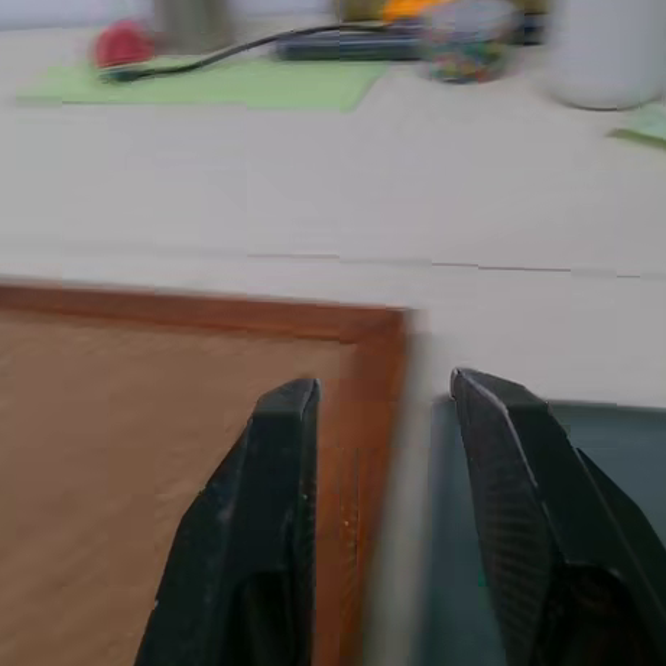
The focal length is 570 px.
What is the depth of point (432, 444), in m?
0.17
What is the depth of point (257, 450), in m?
0.07
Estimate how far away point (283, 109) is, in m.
0.40
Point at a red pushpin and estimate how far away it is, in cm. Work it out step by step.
Position in the image: (123, 44)
Opposite edges: (94, 47), (150, 39)
Apparent size = √((150 - 94)² + (47 - 39)²) = 57 px
Physical size ≈ 4.8 cm
Distance = focal length × physical size / apparent size = 570 × 4.8 / 57 = 48.0 cm
